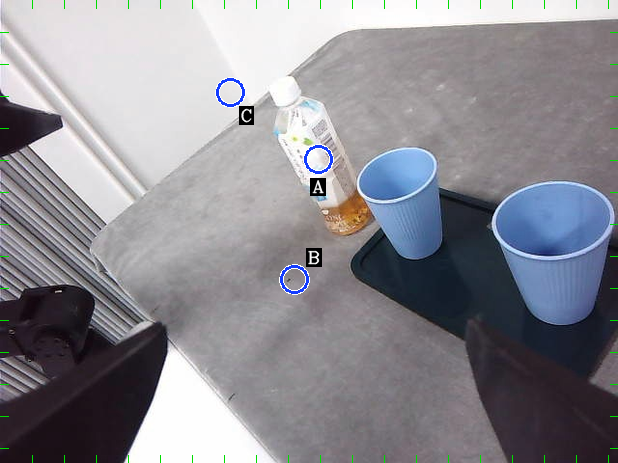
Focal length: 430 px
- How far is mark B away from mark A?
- 15.7 centimetres
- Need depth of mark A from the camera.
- 49.5 centimetres
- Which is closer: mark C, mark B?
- Mark B
